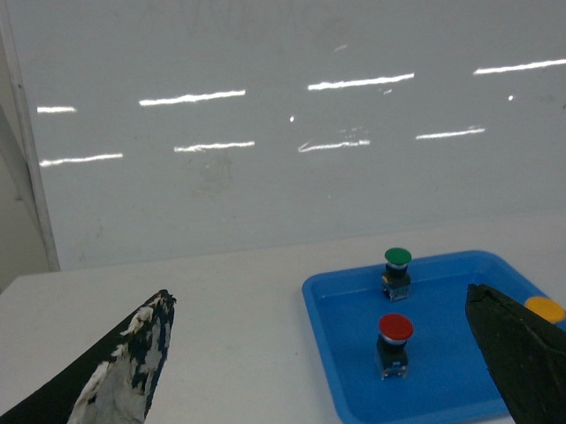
[request] distance from camera to the red button at 396,329?
[reply] Close to 39.3 centimetres.
[request] Checking: how far is the spot at pixel 300,376 from my camera right now?
[reply] 43.5 centimetres from the camera.
[request] depth of the spot at pixel 185,123
[reply] That's 66.1 centimetres.
[request] camera to the spot at pixel 126,188 distance pls
[reply] Looks like 67.8 centimetres.
[request] Can you tell how far the spot at pixel 172,97 is from the camera?
[reply] The spot at pixel 172,97 sits about 65.0 centimetres away.
[request] How far back from the lens is the spot at pixel 520,299?
[reply] I'd say 50.9 centimetres.
[request] Let me check the distance from the spot at pixel 185,123 to the red button at 396,329.
[reply] I'd say 51.2 centimetres.
[request] What depth would a depth sensor at the camera report for the spot at pixel 455,82?
[reply] Its depth is about 68.8 centimetres.
